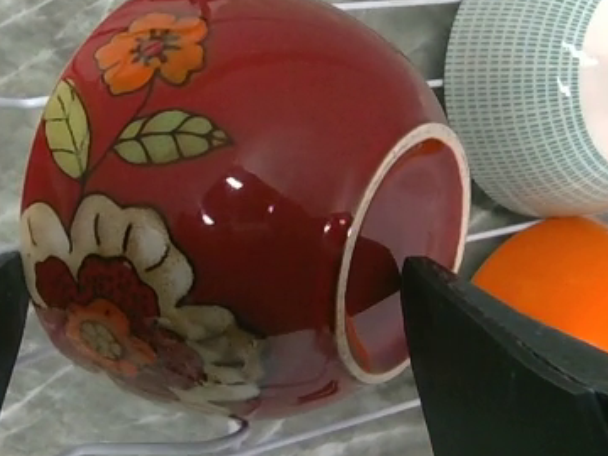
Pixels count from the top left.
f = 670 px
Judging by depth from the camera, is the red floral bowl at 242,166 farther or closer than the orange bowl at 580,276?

closer

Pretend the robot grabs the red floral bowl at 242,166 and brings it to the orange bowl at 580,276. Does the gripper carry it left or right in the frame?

right

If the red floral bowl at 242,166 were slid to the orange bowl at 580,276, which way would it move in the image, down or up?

down

